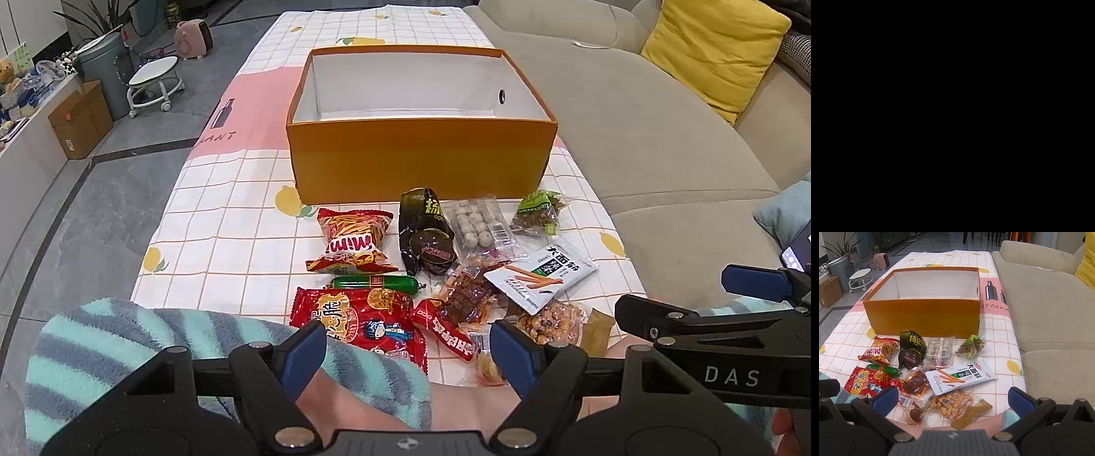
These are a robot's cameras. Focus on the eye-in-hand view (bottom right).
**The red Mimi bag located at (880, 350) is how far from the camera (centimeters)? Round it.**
roughly 34 cm

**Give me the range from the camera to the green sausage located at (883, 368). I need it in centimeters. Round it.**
roughly 34 cm

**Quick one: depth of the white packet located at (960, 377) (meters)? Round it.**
roughly 0.33 m

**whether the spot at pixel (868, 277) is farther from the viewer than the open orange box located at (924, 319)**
yes

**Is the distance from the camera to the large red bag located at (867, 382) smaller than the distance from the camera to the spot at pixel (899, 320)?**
yes

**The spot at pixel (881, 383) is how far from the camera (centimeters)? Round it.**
roughly 31 cm

